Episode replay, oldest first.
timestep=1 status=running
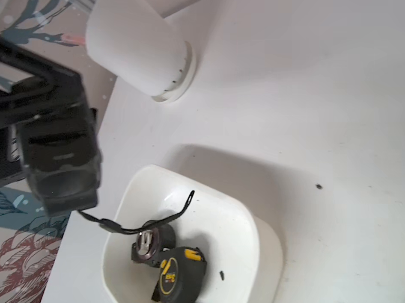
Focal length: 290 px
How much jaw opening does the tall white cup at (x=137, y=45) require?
Something like 10.8 cm.
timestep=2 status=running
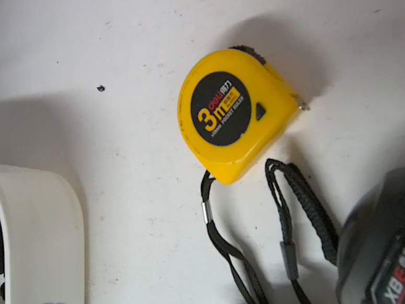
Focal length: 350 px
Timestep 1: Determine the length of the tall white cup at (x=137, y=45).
About 17.5 cm.
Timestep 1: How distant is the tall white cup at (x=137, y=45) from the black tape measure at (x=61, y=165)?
Looks like 32.4 cm.
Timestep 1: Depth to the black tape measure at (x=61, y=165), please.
14.0 cm.
